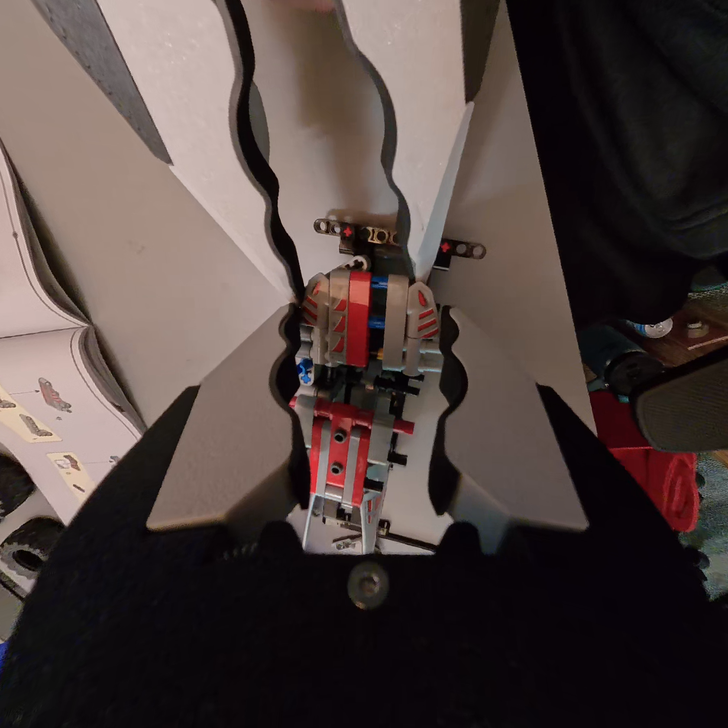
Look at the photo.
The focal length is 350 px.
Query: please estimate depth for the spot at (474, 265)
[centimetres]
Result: Approximately 19.2 centimetres
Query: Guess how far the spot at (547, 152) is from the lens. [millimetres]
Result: Approximately 213 millimetres
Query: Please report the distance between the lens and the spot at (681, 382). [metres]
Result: Approximately 0.250 metres
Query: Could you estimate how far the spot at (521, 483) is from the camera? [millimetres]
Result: Approximately 69 millimetres
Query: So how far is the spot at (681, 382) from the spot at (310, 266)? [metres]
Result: Approximately 0.277 metres
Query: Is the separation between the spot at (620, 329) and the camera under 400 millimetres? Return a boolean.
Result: False
